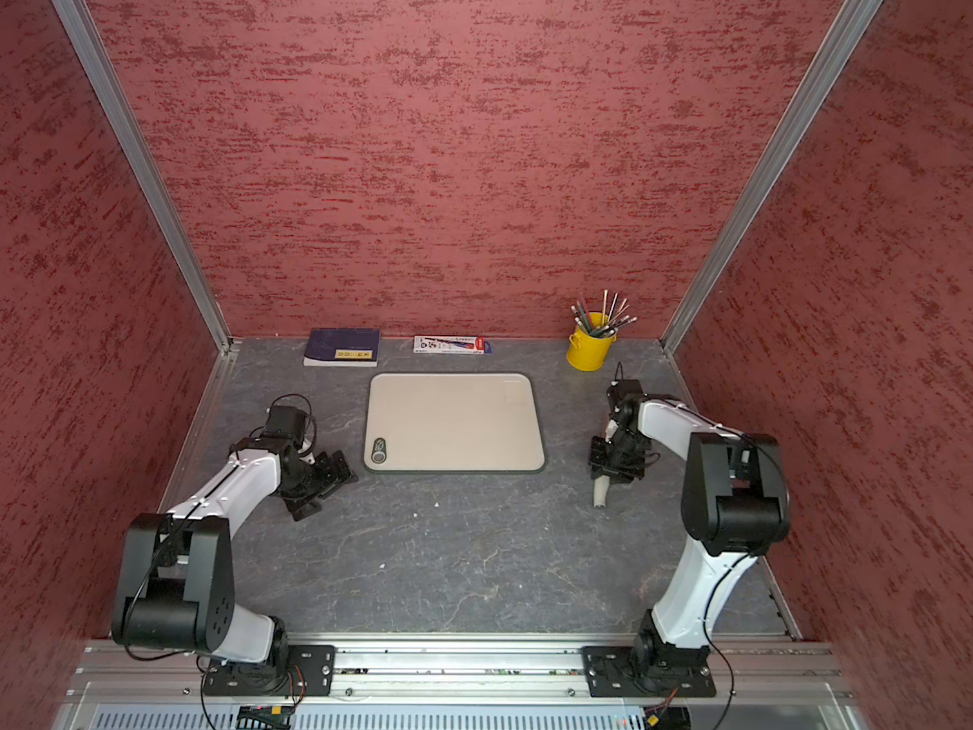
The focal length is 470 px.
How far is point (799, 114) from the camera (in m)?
0.81
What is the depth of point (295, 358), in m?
1.20
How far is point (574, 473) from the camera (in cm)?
99.3
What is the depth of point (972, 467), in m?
0.58
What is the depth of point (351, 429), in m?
1.06
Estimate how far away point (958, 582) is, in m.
0.59
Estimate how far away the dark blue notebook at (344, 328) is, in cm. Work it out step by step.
Edges: (310, 328), (378, 328)
Real span ≈ 18.2 cm
Span in pixels = 378 − 310 = 68 px
Distance = focal length × real span / span in pixels = 470 × 18.2 / 68 = 125.8 cm
